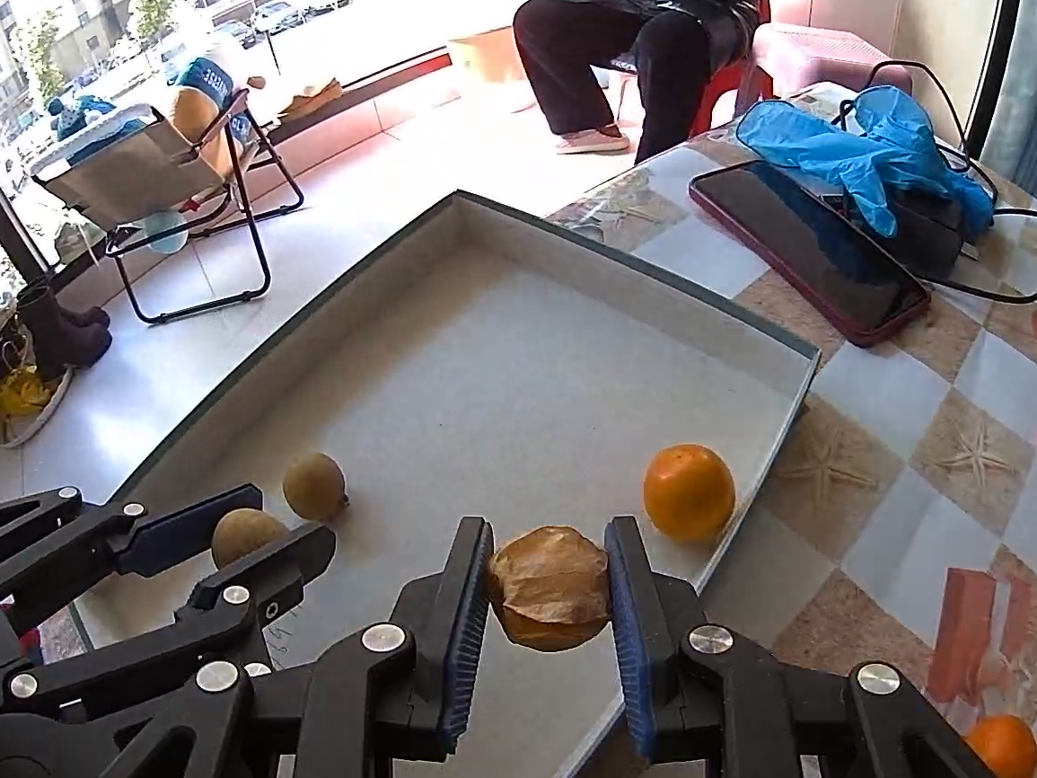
Question: Between the orange and the husked fruit, which is at greater depth?
Answer: The orange

Question: From the worktop near column 993, row 461, how far is the husked fruit near column 550, row 589?
Answer: 9.5 inches

Question: What's the grasp width for the orange?
Answer: 1.3 inches

